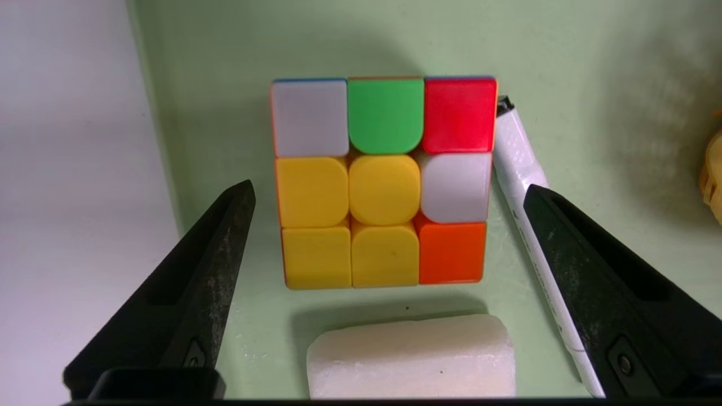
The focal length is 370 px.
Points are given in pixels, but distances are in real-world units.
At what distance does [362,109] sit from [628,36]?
12.3 cm

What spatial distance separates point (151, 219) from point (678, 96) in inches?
8.82

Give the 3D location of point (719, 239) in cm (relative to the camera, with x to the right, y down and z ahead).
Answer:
(16.4, 1.6, 16.4)

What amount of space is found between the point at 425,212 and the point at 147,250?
0.13 meters

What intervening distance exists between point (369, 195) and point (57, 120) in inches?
5.24

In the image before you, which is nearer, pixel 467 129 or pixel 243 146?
pixel 467 129

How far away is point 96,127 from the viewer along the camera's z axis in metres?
0.14

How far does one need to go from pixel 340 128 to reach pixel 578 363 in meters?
0.16

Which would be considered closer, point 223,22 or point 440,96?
point 440,96

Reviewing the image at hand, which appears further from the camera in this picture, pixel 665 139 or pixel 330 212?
pixel 665 139

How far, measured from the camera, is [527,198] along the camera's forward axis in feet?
0.40

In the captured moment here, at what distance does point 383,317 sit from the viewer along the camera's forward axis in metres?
0.17

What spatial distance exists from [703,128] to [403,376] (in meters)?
0.16

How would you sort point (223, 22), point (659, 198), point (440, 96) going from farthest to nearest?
point (659, 198)
point (223, 22)
point (440, 96)

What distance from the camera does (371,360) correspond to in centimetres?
14.2

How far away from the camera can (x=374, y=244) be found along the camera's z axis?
98mm

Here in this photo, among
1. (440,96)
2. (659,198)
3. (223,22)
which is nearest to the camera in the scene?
(440,96)

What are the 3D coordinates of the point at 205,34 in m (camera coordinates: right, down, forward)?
(-0.057, -0.063, 0.133)

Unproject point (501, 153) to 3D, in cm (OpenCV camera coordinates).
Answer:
(5.3, -2.0, 13.8)

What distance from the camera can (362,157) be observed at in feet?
0.30

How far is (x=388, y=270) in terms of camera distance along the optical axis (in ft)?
0.33

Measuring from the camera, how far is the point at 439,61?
139mm

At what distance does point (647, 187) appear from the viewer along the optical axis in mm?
156
